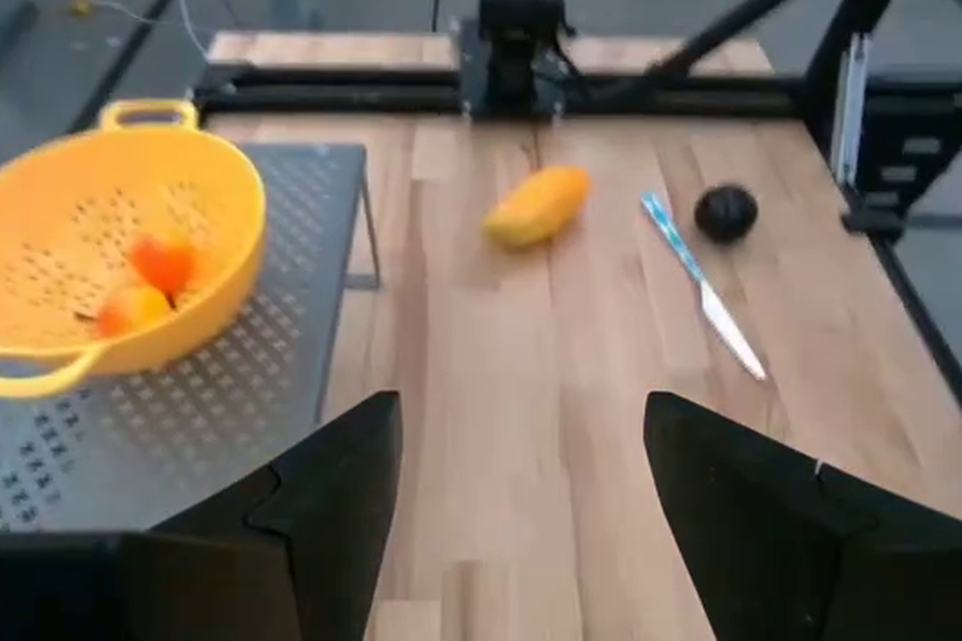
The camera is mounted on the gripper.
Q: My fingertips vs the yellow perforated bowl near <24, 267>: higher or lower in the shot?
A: Lower.
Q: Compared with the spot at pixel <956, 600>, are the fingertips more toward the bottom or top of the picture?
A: Top.
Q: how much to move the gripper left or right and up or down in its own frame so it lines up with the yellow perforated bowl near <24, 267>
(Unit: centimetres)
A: 24.8 centimetres left; 2.3 centimetres down.
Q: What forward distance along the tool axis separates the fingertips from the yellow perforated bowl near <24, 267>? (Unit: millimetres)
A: 200 millimetres.
